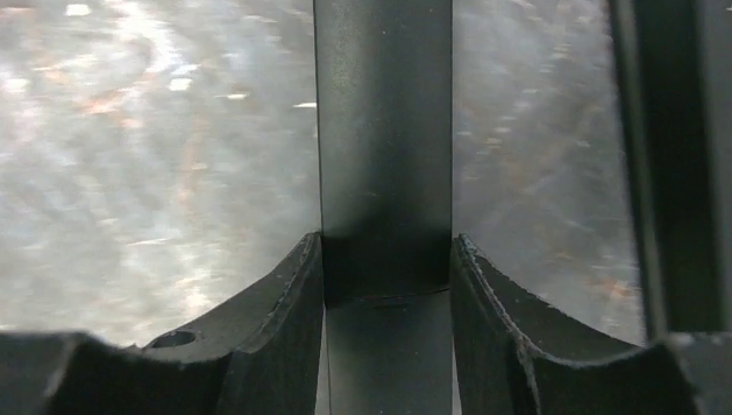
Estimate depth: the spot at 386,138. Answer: Close to 13.7 centimeters.
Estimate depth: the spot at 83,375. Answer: Close to 3.6 centimeters.
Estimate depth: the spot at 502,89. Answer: Close to 15.4 centimeters.
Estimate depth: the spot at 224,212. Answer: Close to 15.0 centimeters.
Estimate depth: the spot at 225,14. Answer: Close to 14.0 centimeters.
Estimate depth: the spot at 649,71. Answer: Close to 14.6 centimeters.
